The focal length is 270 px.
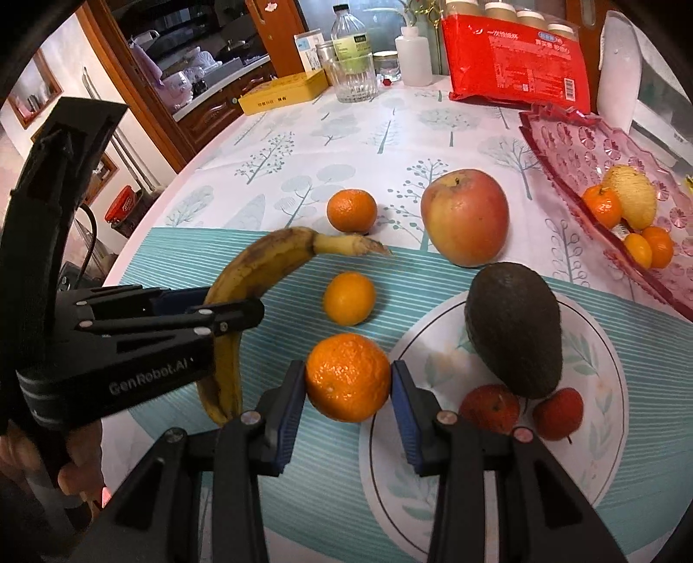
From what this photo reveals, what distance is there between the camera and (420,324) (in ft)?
0.561

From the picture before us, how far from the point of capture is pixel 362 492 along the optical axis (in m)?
0.128

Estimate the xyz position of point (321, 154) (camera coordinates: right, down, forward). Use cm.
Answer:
(-3.2, -17.8, 29.4)

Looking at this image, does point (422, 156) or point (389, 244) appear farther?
point (422, 156)

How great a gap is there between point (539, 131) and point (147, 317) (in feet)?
1.089

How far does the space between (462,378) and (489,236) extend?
90 mm

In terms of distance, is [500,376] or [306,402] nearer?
[500,376]

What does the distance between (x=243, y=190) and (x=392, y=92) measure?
0.325 metres

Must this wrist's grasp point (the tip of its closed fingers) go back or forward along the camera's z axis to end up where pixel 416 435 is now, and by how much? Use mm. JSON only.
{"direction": "back", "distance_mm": 59}

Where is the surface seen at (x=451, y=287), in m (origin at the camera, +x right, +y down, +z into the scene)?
(0.073, -0.007, 0.177)

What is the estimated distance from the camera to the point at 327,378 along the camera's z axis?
10.4cm

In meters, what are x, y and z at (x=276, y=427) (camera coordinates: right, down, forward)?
(-0.022, 0.039, 0.071)

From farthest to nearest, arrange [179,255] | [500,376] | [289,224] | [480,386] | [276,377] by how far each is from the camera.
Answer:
[179,255]
[289,224]
[276,377]
[480,386]
[500,376]

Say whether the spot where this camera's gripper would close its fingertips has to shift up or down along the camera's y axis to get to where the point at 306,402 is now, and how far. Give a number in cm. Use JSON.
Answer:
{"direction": "down", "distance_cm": 3.2}

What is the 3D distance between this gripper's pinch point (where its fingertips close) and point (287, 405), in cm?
5.1

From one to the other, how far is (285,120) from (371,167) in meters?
0.258

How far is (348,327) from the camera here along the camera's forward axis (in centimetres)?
18.1

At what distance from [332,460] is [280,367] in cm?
7.3

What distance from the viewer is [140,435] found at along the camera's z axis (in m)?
0.173

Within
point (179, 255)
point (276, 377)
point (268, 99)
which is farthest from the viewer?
point (268, 99)

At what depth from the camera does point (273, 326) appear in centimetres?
19.5

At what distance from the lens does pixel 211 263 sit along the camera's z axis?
246 millimetres

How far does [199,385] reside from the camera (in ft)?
0.436

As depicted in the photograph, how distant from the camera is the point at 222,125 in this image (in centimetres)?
111.9

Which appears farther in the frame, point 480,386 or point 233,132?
point 233,132

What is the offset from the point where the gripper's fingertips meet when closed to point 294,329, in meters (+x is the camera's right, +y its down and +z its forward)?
(-0.040, -0.013, 0.061)

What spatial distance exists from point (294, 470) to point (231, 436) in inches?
4.15
